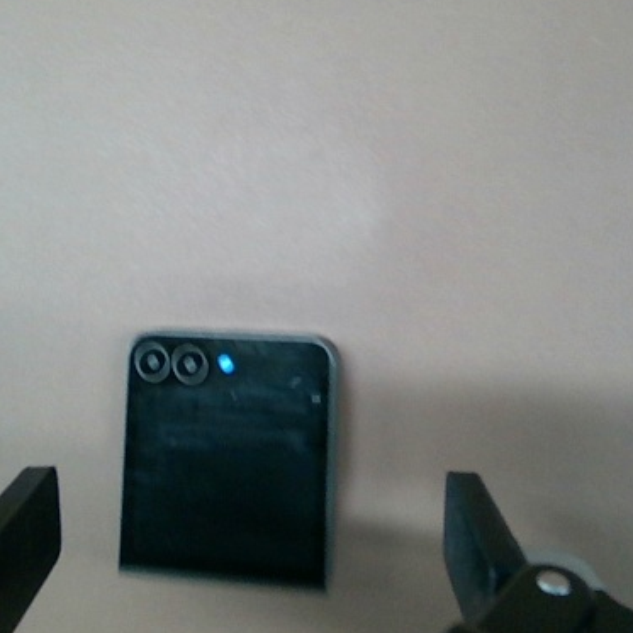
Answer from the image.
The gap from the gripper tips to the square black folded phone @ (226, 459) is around 5.9 cm.
